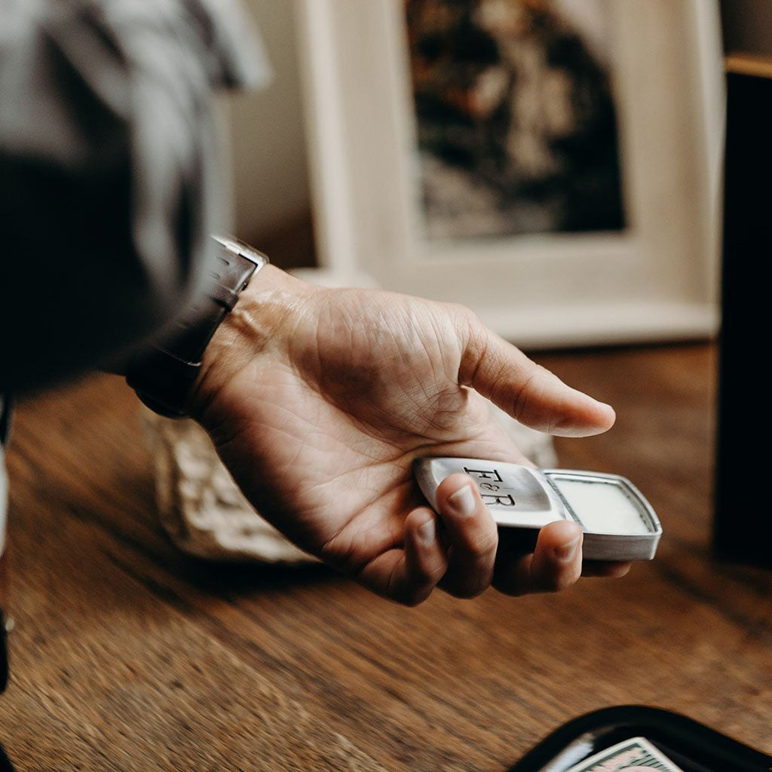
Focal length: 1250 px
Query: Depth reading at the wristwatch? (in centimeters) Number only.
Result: 46.2
